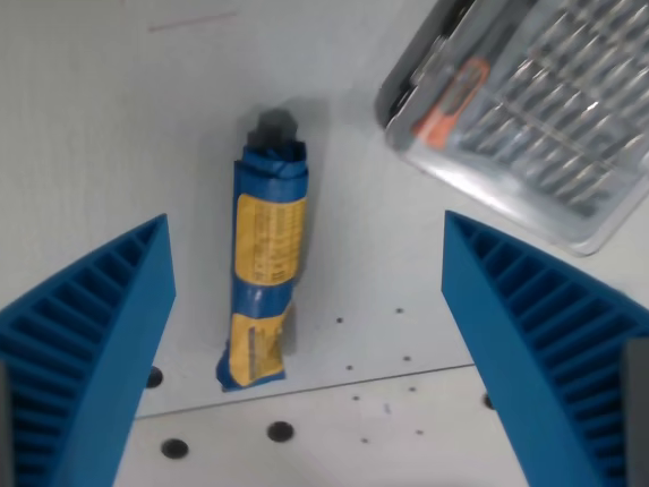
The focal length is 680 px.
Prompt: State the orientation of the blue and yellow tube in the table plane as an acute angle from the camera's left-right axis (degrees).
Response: around 83 degrees

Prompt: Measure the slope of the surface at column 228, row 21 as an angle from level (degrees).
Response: around 0 degrees

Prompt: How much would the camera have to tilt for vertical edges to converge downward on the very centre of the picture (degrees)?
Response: around 29 degrees

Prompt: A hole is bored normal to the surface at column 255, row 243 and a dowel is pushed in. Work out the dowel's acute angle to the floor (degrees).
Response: around 70 degrees

